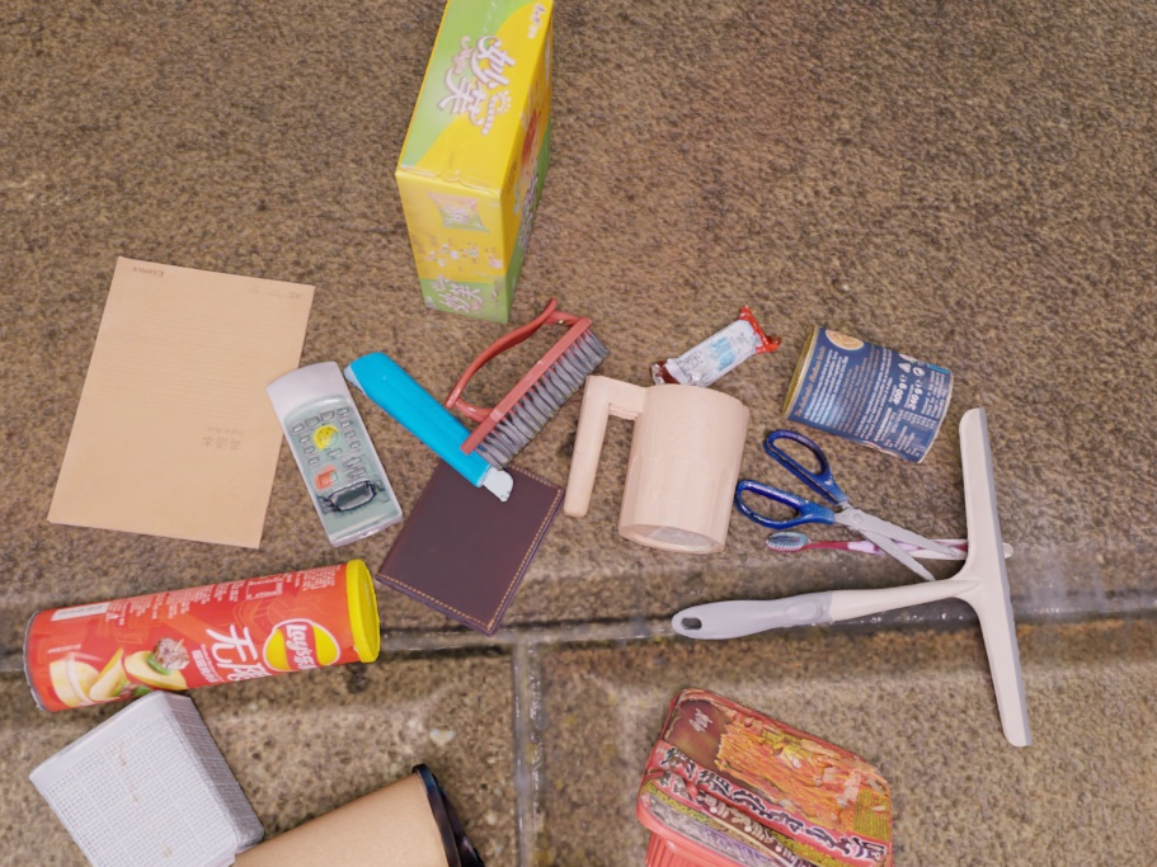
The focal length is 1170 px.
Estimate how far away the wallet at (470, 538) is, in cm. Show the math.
Edges: (517, 467), (441, 613)
Actual size across the view ≈ 12.0 cm
Size in pixels = √((517 − 441)² + (613 − 467)²) = 165 px
Distance = focal length × actual size / size in pixels = 1170 × 12.0 / 165 = 85.1 cm
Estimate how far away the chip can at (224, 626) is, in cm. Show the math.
Edges: (24, 664), (377, 608)
Actual size across the view ≈ 24.1 cm
Size in pixels = √((377 − 24)² + (664 − 608)²) = 357 px
Distance = focal length × actual size / size in pixels = 1170 × 24.1 / 357 = 79.0 cm
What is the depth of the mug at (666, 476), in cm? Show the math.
Edges: (574, 448), (739, 477)
Actual size across the view ≈ 12.1 cm
Size in pixels = √((739 − 574)² + (477 − 448)²) = 168 px
Distance = focal length × actual size / size in pixels = 1170 × 12.1 / 168 = 84.3 cm
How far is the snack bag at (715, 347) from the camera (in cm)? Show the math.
Edges: (656, 384), (757, 320)
Actual size across the view ≈ 9.2 cm
Size in pixels = √((757 − 656)² + (384 − 320)²) = 120 px
Distance = focal length × actual size / size in pixels = 1170 × 9.2 / 120 = 89.7 cm
